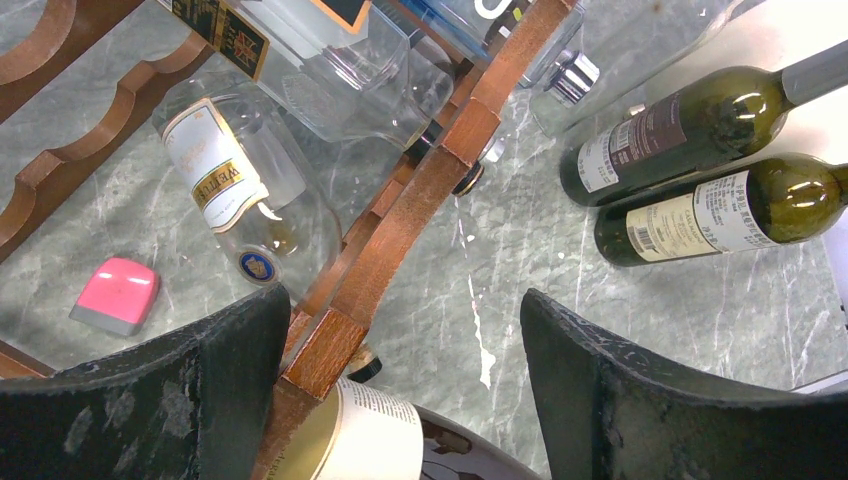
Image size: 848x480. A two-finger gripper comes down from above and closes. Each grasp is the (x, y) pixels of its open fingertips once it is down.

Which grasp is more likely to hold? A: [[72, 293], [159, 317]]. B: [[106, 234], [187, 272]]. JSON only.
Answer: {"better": "A", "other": "slips"}

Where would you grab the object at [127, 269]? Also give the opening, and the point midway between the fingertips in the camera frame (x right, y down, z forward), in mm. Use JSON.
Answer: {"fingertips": [[78, 279], [166, 312]], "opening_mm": 66, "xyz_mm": [-233, 42, 333]}

